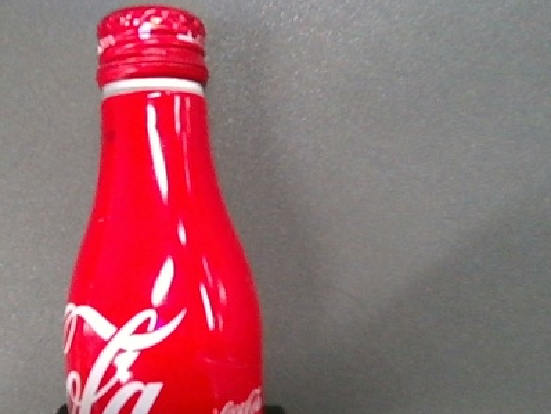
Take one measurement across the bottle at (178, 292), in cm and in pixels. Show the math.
Real span ≈ 4.4 cm
Edge pixels: (69, 296), (253, 290)
Span in pixels = √((253 − 69)² + (296 − 290)²) = 184 px
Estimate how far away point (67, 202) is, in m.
0.17
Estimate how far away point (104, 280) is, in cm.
11.9
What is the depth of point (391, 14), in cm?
15.8
